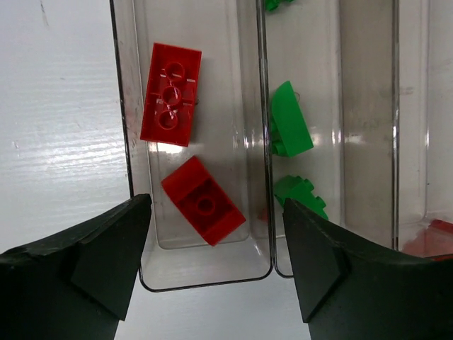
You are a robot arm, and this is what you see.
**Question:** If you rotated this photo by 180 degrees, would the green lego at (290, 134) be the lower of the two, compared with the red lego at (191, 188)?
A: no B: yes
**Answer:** B

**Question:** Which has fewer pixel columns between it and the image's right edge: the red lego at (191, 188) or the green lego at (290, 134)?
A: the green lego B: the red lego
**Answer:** A

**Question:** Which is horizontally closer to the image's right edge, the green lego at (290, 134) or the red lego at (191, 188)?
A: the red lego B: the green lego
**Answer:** B

